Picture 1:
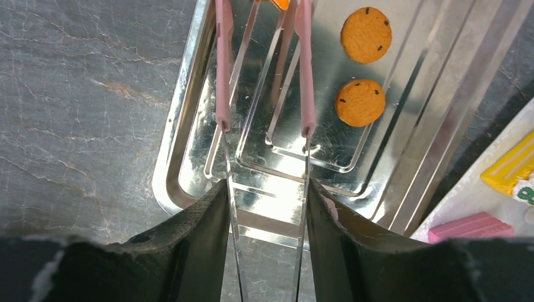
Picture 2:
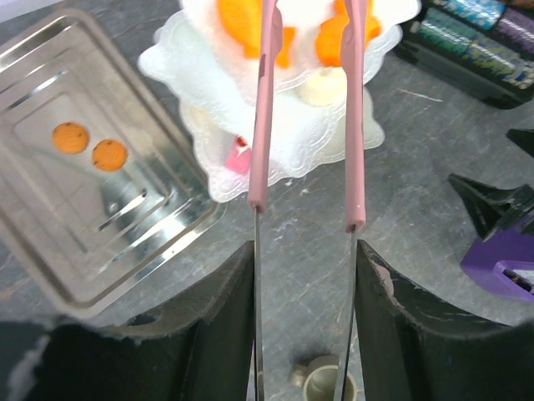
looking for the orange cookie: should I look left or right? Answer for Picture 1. right
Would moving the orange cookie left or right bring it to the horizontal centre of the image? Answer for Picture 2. right
